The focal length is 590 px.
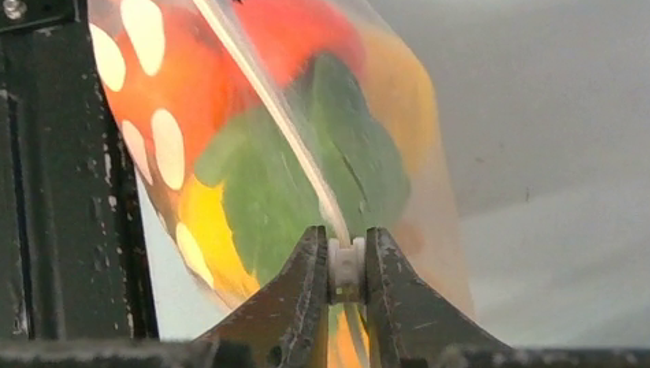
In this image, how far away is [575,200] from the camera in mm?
369

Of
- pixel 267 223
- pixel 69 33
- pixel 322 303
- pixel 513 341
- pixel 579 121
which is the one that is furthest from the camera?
pixel 69 33

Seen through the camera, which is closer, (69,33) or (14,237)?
(14,237)

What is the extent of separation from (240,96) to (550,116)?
26.5 cm

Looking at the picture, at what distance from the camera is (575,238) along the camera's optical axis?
36.3 cm

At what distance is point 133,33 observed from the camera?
21.9 centimetres

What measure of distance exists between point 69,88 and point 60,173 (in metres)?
0.059

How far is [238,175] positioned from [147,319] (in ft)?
0.699

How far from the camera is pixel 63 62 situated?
405 millimetres

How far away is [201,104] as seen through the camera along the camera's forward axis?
196mm

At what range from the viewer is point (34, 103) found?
398 mm

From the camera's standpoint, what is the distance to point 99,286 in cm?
36.6

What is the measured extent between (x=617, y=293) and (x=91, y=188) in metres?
0.337

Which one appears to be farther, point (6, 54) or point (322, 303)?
point (6, 54)

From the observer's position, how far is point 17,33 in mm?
410

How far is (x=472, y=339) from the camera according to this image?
7.6cm

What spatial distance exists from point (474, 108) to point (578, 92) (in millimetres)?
72

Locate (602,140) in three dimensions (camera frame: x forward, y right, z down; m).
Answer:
(0.378, 0.183, -0.029)

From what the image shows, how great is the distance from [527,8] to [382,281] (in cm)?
35.7

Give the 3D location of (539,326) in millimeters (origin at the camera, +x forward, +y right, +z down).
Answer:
(351, 130, 86)

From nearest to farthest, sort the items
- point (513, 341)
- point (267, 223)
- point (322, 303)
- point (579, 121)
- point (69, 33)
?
point (322, 303), point (267, 223), point (513, 341), point (579, 121), point (69, 33)

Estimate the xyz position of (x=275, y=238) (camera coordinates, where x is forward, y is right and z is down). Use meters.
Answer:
(0.183, -0.015, 0.017)

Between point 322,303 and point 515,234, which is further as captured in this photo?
point 515,234
